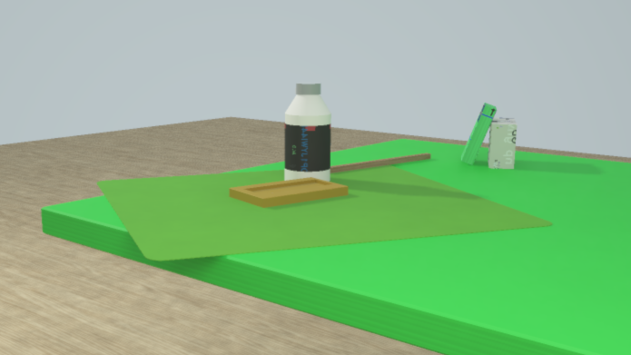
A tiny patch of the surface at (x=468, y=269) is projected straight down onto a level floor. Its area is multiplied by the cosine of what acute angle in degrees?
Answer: 0 degrees
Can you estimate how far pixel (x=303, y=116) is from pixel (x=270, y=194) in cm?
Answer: 14 cm
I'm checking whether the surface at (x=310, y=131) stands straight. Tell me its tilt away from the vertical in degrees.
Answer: 0 degrees
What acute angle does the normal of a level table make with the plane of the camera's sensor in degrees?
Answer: 11 degrees
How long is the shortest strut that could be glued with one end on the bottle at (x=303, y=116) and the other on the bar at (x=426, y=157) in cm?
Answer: 2 cm
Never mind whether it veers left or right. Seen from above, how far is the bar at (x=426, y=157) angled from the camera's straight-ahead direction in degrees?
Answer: 49 degrees
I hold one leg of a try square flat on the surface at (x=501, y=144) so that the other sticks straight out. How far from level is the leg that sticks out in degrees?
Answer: 0 degrees
